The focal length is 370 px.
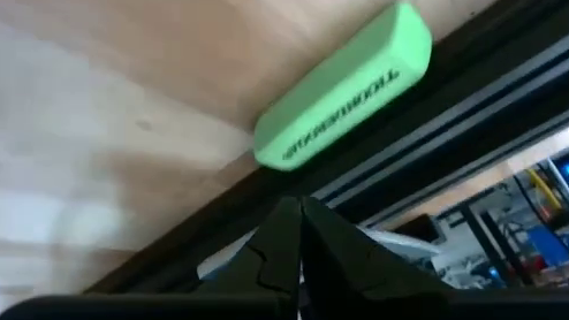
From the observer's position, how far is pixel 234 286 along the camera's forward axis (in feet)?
0.20

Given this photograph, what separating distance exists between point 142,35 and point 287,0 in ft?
0.11

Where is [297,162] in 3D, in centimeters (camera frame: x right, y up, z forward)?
(0.4, -0.1, 12.5)

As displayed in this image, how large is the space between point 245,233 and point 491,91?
3.65 inches

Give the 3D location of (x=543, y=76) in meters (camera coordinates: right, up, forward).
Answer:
(0.076, 0.025, 0.112)

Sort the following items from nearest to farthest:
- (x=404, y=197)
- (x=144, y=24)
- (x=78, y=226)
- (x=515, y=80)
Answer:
1. (x=144, y=24)
2. (x=515, y=80)
3. (x=78, y=226)
4. (x=404, y=197)

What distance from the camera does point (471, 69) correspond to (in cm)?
10.7

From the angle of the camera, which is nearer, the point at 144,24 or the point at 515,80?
the point at 144,24

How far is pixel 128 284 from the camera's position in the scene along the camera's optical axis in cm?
16.8

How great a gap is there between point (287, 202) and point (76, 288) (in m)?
0.14

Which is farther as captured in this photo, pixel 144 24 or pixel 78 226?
pixel 78 226

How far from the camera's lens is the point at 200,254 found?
0.495ft

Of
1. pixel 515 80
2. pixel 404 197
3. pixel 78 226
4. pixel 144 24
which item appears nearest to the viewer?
pixel 144 24

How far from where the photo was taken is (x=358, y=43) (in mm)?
97

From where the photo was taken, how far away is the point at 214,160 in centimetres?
12.5

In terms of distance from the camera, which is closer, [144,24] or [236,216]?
[144,24]

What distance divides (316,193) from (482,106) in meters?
0.06

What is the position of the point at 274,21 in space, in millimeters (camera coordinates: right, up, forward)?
(-2, 32, 86)

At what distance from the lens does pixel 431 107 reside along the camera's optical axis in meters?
0.11

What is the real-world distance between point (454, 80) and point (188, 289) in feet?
0.42

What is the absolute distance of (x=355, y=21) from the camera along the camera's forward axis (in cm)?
9.4

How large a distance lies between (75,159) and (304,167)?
71mm

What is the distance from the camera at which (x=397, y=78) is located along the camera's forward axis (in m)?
0.10
